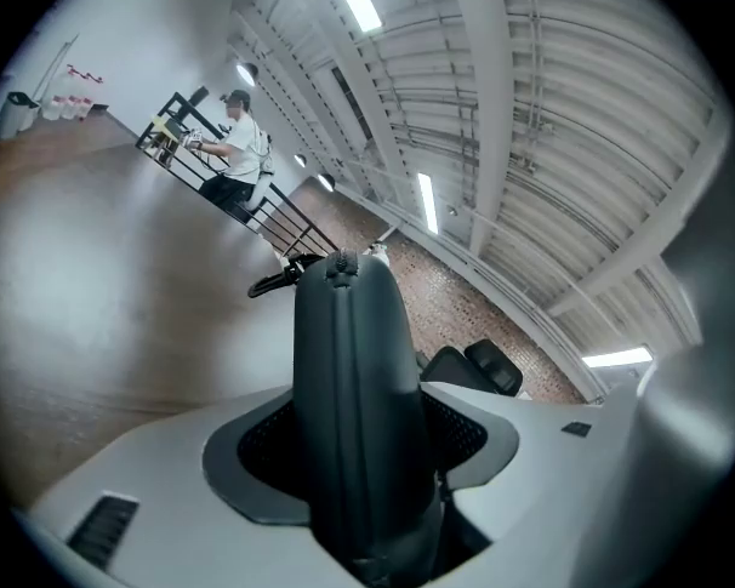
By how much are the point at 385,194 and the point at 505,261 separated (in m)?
3.015

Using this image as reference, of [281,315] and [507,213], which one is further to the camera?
[507,213]

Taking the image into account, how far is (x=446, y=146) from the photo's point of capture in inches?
73.76

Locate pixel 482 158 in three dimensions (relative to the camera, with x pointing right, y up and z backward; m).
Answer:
(1.113, 1.297, -1.351)

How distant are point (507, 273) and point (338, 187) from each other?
5.179 meters

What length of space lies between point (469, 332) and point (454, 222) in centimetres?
197.1

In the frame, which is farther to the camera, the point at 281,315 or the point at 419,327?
the point at 419,327

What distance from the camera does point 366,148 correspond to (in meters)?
2.920

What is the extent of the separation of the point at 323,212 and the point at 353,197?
43.11 inches

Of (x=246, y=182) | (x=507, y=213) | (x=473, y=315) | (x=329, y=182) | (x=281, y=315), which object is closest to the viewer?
(x=281, y=315)

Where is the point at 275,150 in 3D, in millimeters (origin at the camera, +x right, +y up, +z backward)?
(-2812, 4411, -4396)

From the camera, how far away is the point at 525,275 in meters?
2.460

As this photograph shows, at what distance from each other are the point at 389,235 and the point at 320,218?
8.038ft

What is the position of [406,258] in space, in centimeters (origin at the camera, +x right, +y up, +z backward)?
(85.3, 76.1, -388.1)

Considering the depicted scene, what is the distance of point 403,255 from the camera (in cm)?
394.4

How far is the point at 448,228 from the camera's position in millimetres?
3293

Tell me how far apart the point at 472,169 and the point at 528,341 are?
283.6 centimetres

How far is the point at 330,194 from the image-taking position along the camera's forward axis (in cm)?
553.2

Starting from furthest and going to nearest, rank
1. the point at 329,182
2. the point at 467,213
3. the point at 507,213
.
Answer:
the point at 329,182, the point at 467,213, the point at 507,213

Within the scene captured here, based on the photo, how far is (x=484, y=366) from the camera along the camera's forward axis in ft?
2.661

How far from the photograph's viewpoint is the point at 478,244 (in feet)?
8.258

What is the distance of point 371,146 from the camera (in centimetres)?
285.8

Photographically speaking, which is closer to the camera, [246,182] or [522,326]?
[246,182]
